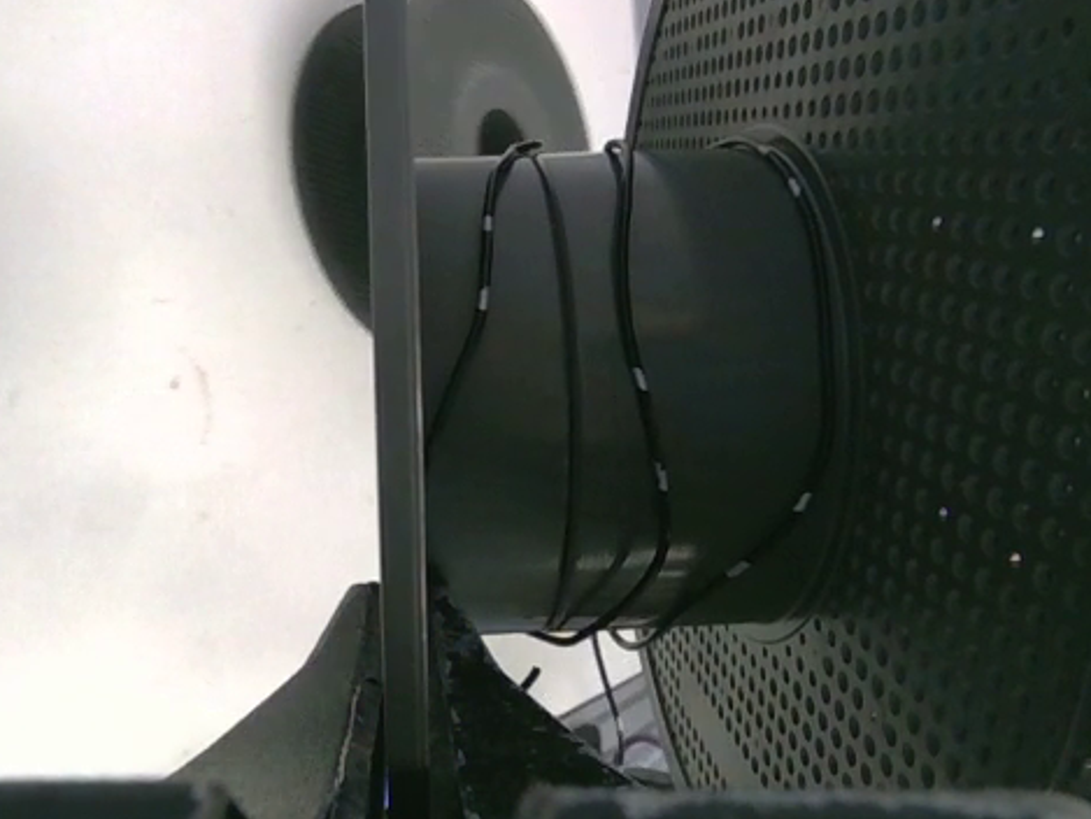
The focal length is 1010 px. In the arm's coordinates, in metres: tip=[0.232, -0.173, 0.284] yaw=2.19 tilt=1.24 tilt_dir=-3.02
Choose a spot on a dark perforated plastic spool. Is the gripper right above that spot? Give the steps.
Dark perforated plastic spool: pixel (968, 50)
Where the gripper would land: (415, 605)
Error right in the image ≈ 0.004 m
Error up in the image ≈ 0.064 m
Image right, in the arm's axes = (cos(yaw), sin(yaw)) = (cos(2.19), sin(2.19)) = (-0.580, 0.814)
Image up, in the arm's axes = (-sin(yaw), cos(yaw)) = (-0.814, -0.580)
Move = error right · image right + error up · image up = 0.004 · (-0.580, 0.814) + 0.064 · (-0.814, -0.580) = (-0.054, -0.034) m
New position = tip + move = (0.232, -0.173) + (-0.054, -0.034) = (0.178, -0.207) m
Distance to move = √((-0.054)² + (-0.034)²) = 0.064 m
Lined up (within 0.02 m)? 0.064 ≥ 0.02, so no
